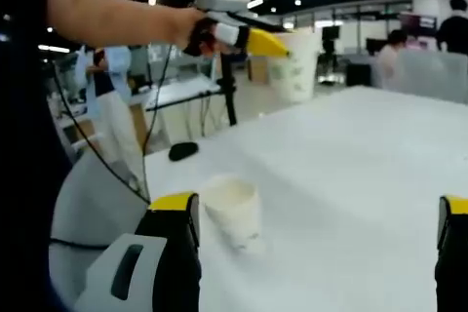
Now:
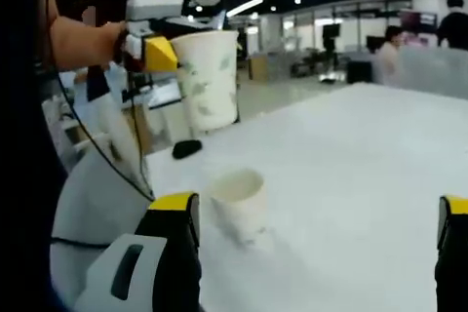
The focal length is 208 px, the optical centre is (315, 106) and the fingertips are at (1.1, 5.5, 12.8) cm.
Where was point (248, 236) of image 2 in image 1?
[240, 241]
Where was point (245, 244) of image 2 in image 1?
[237, 248]
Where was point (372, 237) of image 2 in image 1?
[369, 242]
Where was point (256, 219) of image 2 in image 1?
[249, 225]
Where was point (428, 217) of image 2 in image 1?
[427, 220]
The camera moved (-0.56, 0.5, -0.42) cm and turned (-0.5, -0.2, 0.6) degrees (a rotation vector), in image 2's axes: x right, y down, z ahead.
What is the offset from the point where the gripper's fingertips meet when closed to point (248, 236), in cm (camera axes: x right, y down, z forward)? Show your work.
In image 1: (240, 241)
Lens distortion: too large to triangulate
Estimated depth ≈ 21.9 cm
Right of the camera ≈ -8.8 cm
Down from the camera ≈ 16.8 cm
From the fingertips = (right, down, depth) − fingertips = (-8.8, 16.8, 21.9) − (1.1, 5.5, 12.8) = (-9.9, 11.3, 9.1) cm
Would closing now pinch that exact spot? no
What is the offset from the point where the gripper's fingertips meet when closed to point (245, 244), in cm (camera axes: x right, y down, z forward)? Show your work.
In image 1: (237, 248)
Lens distortion: too large to triangulate
Estimated depth ≈ 23.5 cm
Right of the camera ≈ -10.1 cm
Down from the camera ≈ 19.6 cm
From the fingertips = (right, down, depth) − fingertips = (-10.1, 19.6, 23.5) − (1.1, 5.5, 12.8) = (-11.2, 14.1, 10.7) cm
Would closing now pinch that exact spot? no
